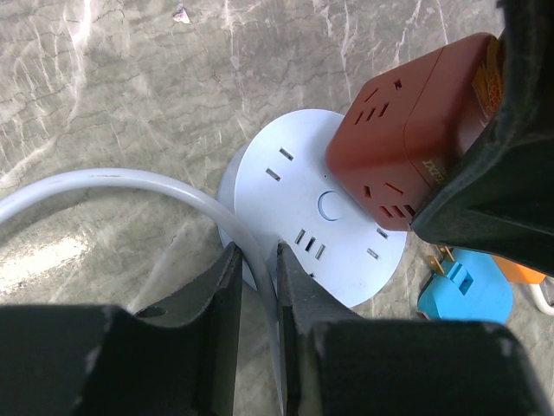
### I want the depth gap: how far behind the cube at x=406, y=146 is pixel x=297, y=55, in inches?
The gap is 3.7 inches.

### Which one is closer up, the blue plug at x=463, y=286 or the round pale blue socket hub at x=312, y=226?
The round pale blue socket hub is closer.

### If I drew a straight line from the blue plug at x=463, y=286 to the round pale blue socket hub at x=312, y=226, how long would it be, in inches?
About 5.0 inches, straight-line.

